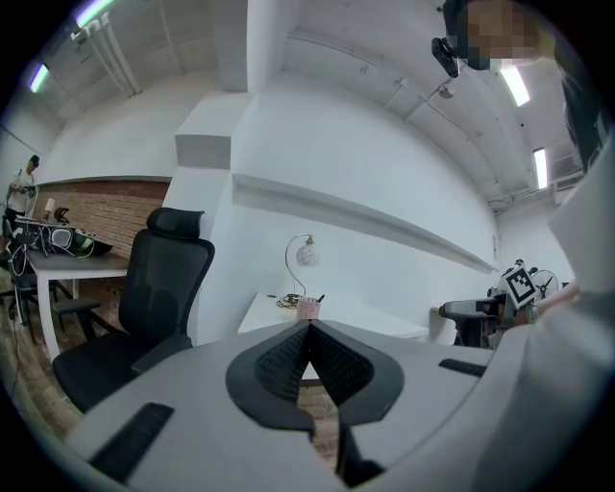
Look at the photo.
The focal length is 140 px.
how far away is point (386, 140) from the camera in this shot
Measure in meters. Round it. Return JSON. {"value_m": 1.2}
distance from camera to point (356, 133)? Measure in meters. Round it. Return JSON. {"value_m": 1.1}
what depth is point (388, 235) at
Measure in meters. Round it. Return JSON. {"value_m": 1.2}
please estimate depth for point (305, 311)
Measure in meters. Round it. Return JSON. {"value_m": 0.5}
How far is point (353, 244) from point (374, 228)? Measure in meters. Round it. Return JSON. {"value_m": 0.3}
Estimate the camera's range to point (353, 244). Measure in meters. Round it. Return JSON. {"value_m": 1.1}
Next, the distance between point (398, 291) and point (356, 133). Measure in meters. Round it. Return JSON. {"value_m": 1.6}
